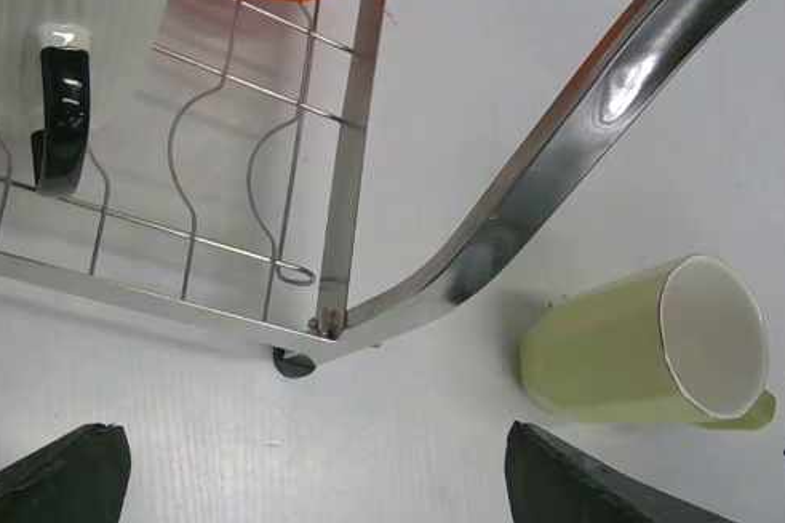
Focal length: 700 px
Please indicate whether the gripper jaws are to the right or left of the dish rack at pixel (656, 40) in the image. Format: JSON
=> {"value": "left"}
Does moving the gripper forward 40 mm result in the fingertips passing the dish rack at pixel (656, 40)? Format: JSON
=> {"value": false}
